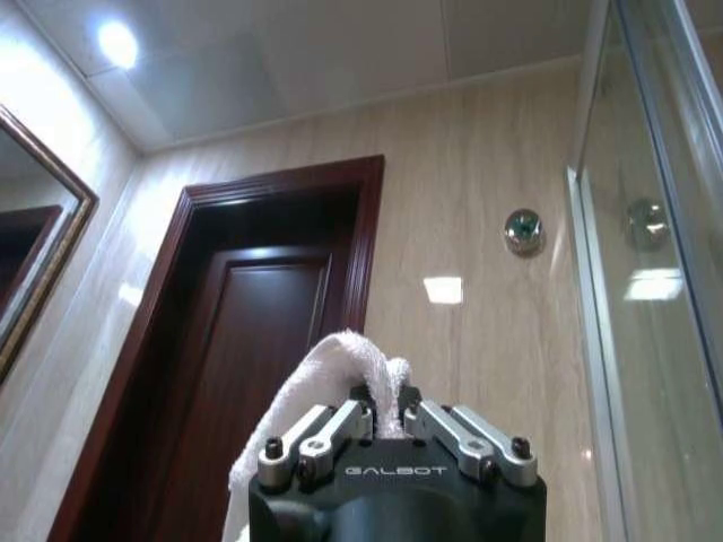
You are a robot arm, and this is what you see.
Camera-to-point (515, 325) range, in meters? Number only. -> 0.82
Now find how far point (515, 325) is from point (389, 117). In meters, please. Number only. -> 0.69
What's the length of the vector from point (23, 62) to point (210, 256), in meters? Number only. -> 0.80
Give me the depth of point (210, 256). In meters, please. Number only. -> 1.39
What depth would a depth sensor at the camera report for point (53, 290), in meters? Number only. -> 1.31
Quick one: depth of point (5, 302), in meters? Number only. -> 1.22
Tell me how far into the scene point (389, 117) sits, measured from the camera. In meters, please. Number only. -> 1.24
